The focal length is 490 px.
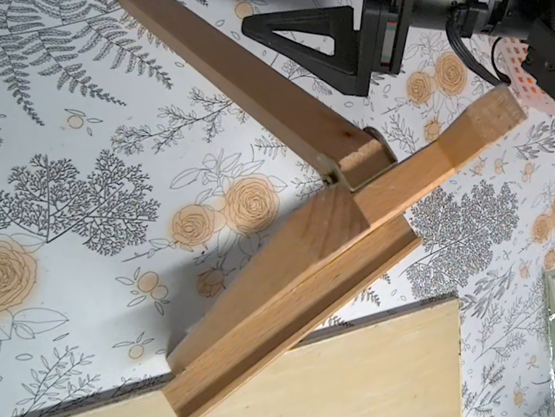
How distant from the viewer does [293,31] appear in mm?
340

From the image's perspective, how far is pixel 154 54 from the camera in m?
0.34

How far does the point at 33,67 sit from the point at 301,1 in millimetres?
174

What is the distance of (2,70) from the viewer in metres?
0.32

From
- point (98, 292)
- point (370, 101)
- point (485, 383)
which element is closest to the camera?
point (98, 292)

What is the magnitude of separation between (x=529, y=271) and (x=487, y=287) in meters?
0.07

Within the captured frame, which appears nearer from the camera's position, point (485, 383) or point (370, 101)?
point (370, 101)

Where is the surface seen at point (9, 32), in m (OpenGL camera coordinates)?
(-0.142, 0.093, -0.320)

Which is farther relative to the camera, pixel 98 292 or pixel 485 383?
pixel 485 383

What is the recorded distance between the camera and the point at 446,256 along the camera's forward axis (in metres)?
0.45

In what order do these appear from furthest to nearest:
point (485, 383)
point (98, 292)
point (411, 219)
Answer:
1. point (485, 383)
2. point (411, 219)
3. point (98, 292)

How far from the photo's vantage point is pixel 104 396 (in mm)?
360

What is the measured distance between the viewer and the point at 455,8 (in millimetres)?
263

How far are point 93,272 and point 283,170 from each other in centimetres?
13.5

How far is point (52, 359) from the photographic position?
347mm

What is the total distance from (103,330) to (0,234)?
0.08 m

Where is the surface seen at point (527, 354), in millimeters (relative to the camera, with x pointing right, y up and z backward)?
(277, -155, -506)

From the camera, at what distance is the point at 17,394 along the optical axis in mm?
344

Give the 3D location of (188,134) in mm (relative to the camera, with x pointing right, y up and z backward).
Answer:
(-55, 48, -358)

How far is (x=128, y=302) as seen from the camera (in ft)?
1.17

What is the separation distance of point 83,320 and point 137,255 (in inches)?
1.78

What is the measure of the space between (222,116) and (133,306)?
12.9 centimetres
